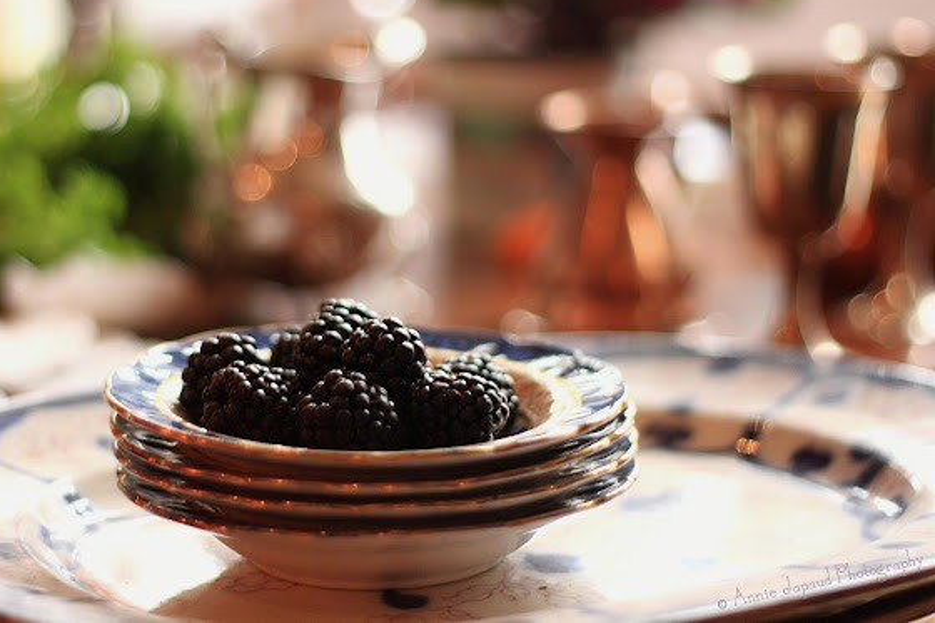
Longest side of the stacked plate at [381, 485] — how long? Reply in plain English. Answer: Best guess, 4 inches.
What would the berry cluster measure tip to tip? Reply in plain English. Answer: It's about 3 inches long.
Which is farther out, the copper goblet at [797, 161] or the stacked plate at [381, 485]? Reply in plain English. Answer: Probably the copper goblet.
